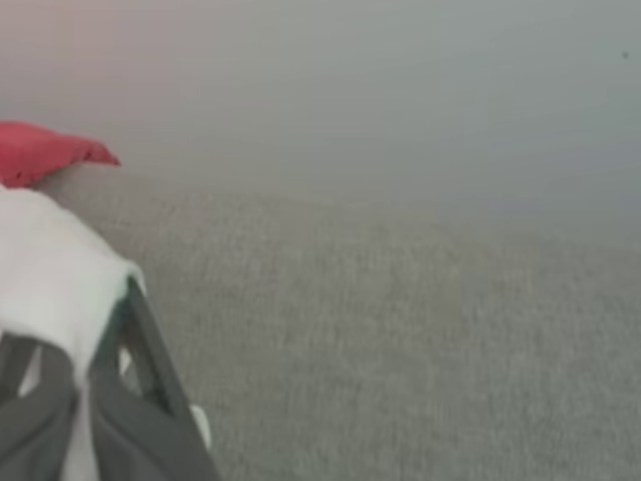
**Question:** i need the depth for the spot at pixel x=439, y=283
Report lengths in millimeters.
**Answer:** ~223 millimeters

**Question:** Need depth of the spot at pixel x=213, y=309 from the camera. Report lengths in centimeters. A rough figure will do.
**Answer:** ~21 centimeters

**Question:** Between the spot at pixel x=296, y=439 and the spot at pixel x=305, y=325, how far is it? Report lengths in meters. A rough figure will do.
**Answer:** ~0.03 meters

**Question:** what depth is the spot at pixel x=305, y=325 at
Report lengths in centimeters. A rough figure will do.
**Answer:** ~21 centimeters

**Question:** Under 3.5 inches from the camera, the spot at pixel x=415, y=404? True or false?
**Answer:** false

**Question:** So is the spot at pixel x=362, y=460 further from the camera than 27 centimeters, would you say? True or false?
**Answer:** false

